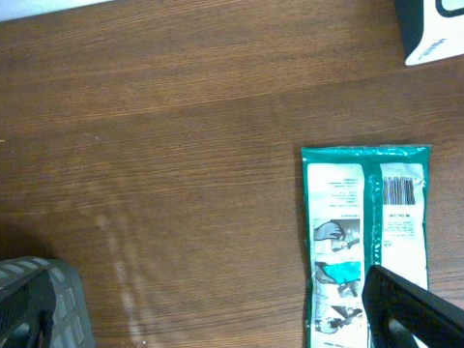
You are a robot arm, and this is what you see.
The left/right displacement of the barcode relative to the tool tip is 20.7 cm to the right.
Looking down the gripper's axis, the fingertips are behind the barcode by 23.6 cm.
